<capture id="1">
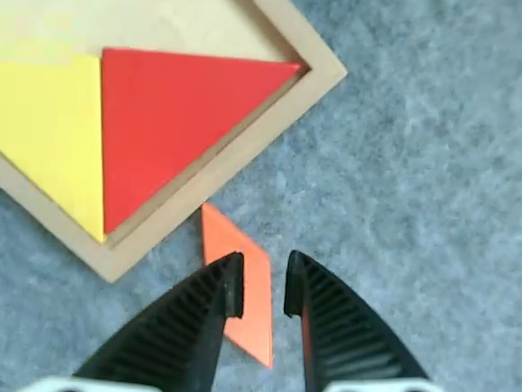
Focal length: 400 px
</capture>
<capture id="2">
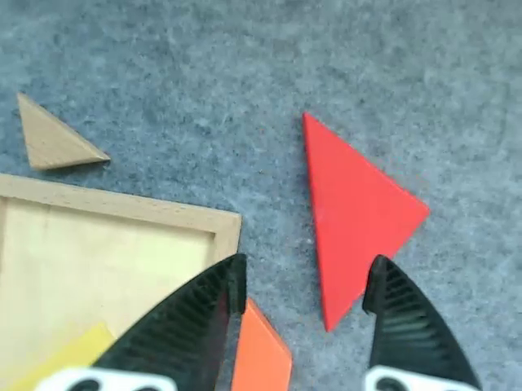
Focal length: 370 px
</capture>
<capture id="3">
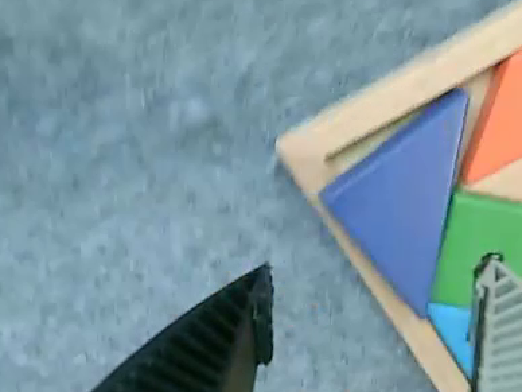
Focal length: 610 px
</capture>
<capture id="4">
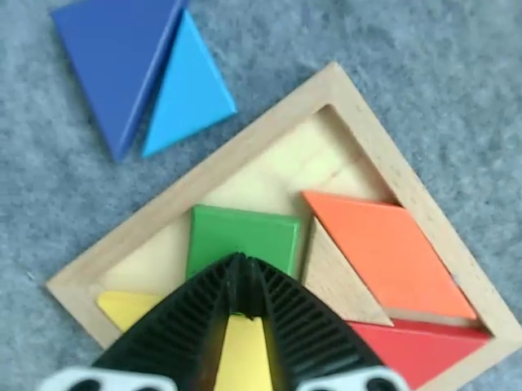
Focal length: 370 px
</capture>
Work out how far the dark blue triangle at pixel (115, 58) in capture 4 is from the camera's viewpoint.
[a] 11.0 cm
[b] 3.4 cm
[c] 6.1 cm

a

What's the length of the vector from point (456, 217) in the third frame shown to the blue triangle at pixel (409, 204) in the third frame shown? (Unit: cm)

1.4 cm

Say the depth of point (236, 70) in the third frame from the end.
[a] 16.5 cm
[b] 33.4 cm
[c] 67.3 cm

a

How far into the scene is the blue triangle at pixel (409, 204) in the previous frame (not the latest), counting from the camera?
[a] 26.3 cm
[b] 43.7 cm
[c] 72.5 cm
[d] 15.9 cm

d

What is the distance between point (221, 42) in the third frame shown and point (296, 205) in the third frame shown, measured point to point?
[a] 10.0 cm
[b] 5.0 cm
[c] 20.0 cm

b

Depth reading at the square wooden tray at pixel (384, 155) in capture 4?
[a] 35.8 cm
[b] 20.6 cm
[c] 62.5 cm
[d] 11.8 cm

d

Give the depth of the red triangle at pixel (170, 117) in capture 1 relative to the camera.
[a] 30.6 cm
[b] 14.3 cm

b

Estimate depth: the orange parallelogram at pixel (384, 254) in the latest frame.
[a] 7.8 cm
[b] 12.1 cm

b

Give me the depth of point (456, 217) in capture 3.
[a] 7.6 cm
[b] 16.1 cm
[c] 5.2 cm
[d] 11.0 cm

b

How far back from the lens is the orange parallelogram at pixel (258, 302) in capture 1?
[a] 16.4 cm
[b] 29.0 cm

a

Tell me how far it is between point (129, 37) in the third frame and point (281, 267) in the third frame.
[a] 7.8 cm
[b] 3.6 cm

a

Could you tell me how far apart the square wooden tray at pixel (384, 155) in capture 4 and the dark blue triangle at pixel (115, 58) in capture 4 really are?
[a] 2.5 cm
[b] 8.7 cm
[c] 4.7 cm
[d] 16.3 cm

b

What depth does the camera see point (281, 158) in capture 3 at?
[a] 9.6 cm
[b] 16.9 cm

b

